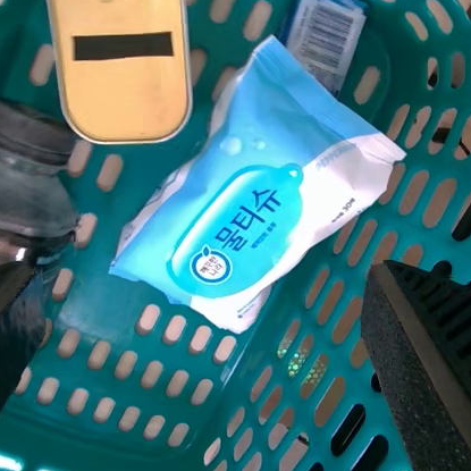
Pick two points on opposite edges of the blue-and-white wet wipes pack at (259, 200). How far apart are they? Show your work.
Real span ≈ 12.4 cm
Endpoints: (184, 305), (334, 98)
Span in the image = √((334 − 184)² + (305 − 98)²) = 256 px
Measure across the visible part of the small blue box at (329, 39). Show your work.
Real span ≈ 3.8 cm
Endpoints: (284, 23), (355, 49)
Span in the image = √((355 − 284)² + (49 − 23)²) = 76 px
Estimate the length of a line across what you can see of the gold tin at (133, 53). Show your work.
Real span ≈ 5.5 cm
Endpoints: (57, 59), (186, 50)
Span in the image = √((186 − 57)² + (59 − 50)²) = 129 px
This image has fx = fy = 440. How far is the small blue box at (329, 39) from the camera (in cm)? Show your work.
Depth = focal length × real span / span in the image = 440 × 3.8 / 76 = 22.0 cm
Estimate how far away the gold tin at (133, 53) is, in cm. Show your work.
Depth = focal length × real span / span in the image = 440 × 5.5 / 129 = 18.8 cm
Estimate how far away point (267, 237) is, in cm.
20.1
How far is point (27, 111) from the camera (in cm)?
19.3
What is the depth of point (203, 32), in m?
0.232
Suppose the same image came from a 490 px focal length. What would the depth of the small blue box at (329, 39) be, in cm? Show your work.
Depth = focal length × real span / span in the image = 490 × 3.8 / 76 = 24.5 cm
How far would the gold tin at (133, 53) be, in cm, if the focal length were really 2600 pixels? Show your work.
Depth = focal length × real span / span in the image = 2600 × 5.5 / 129 = 110.9 cm
